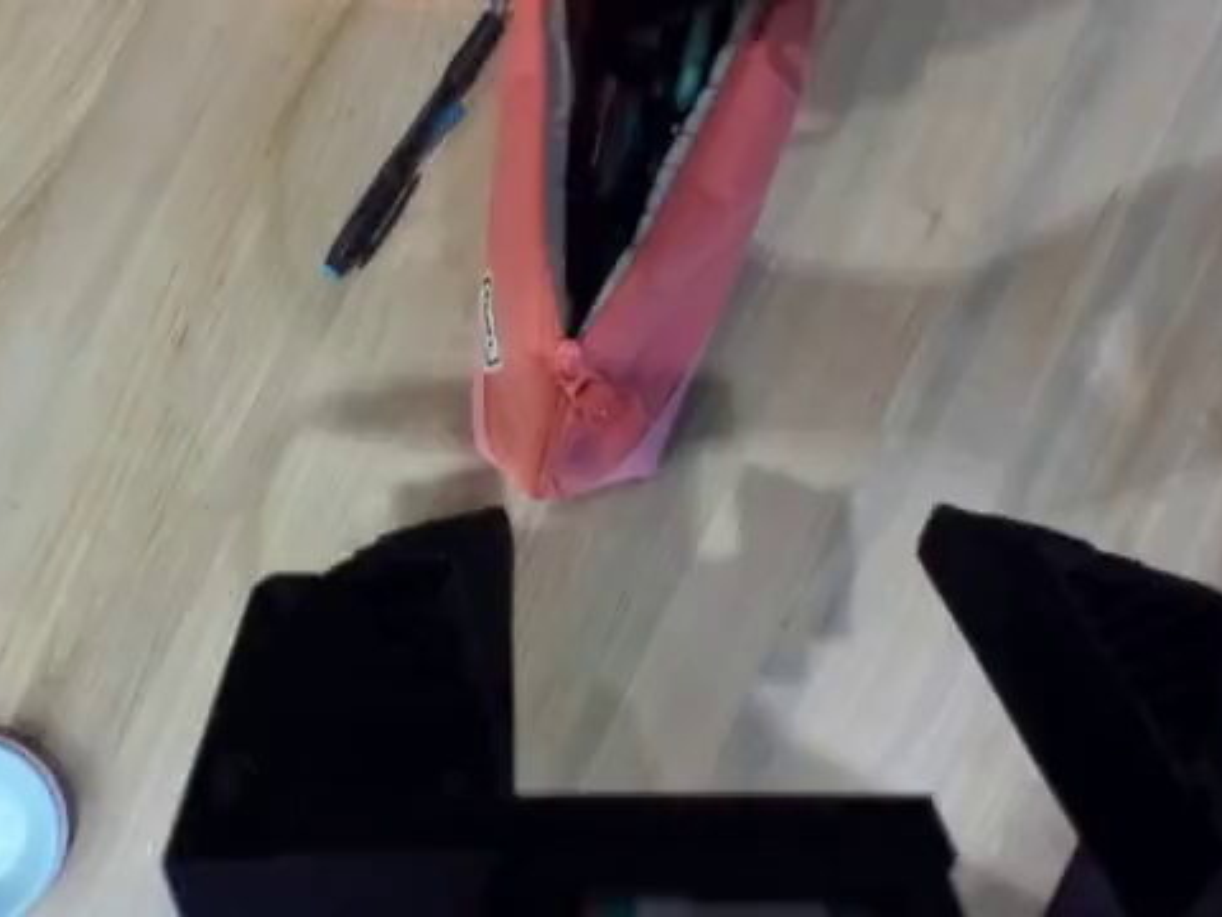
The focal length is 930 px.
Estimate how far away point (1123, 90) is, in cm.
39.4
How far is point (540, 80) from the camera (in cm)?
32.9
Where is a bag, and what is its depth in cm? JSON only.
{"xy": [647, 85], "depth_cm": 35.7}
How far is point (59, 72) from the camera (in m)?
0.403
